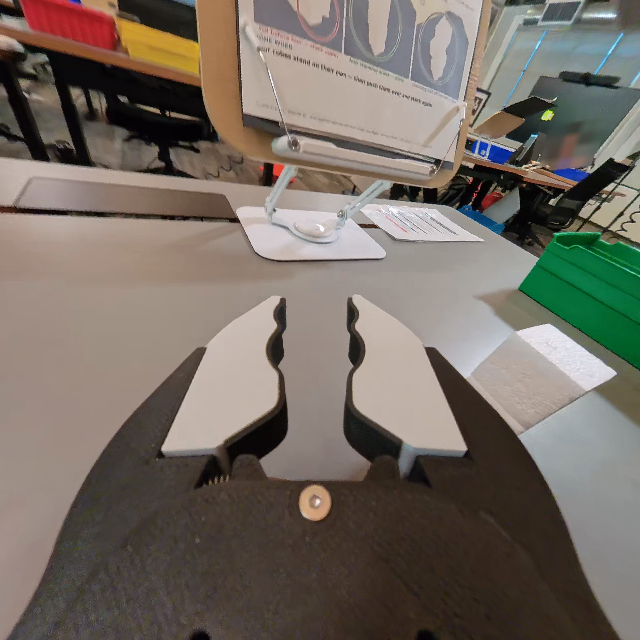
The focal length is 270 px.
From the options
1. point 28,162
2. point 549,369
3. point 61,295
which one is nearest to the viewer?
point 549,369

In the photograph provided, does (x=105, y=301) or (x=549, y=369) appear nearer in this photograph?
(x=549, y=369)

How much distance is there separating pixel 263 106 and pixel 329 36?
94 millimetres

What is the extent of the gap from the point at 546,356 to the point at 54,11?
181.9cm

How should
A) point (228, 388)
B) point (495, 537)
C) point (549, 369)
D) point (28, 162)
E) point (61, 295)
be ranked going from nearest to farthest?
point (495, 537) → point (228, 388) → point (549, 369) → point (61, 295) → point (28, 162)

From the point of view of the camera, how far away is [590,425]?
274 mm

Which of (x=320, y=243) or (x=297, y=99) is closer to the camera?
(x=297, y=99)

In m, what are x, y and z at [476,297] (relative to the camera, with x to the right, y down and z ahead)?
(0.249, -0.035, 0.426)

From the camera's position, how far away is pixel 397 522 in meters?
0.05

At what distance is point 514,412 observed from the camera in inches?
7.43

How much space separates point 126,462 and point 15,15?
390.0 cm

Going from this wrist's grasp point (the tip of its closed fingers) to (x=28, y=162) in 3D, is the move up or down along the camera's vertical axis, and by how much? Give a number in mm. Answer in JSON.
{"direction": "up", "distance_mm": 224}

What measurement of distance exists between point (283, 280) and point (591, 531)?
0.35m

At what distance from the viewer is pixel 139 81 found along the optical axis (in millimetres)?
1279

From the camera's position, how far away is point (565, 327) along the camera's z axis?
422mm

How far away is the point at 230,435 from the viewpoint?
0.215 ft

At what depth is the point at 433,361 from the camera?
8.7 cm

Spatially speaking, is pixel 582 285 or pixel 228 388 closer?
pixel 228 388

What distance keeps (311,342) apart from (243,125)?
215 millimetres

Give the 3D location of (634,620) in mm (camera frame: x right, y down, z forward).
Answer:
(188, 180, 161)

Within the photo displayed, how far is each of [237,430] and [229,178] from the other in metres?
3.03

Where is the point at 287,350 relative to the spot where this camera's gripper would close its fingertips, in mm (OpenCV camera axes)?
(-30, 39, 109)

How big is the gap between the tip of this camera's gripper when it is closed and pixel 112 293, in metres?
0.22

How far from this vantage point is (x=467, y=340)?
1.100 ft

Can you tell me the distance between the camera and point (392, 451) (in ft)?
0.21

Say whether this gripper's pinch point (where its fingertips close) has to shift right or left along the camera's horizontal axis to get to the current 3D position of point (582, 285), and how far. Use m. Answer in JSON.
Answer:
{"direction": "right", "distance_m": 0.400}

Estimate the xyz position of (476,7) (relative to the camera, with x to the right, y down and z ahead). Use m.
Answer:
(0.185, -0.368, 0.317)
